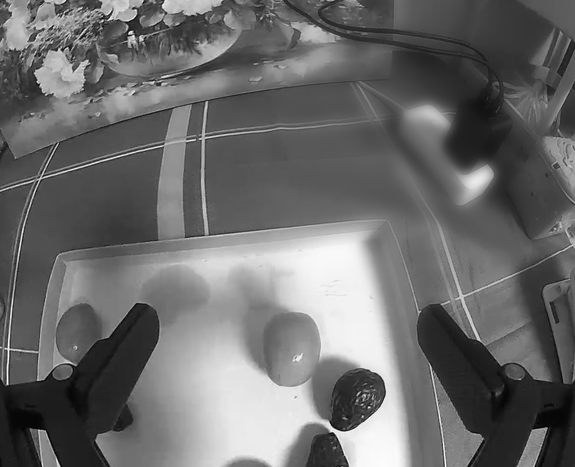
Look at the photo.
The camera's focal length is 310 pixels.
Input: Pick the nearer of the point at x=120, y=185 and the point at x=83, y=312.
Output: point at x=83, y=312
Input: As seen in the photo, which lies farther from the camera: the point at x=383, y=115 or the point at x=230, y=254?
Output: point at x=383, y=115
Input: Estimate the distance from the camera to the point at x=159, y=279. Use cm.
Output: 24.2
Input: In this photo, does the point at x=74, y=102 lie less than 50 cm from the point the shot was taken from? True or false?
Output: true
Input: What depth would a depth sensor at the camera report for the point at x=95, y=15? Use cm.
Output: 24.0
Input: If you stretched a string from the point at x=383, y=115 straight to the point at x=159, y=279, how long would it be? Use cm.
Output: 30.5
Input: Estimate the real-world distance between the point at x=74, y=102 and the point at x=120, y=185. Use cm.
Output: 16.6
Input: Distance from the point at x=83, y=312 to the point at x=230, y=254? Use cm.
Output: 13.4
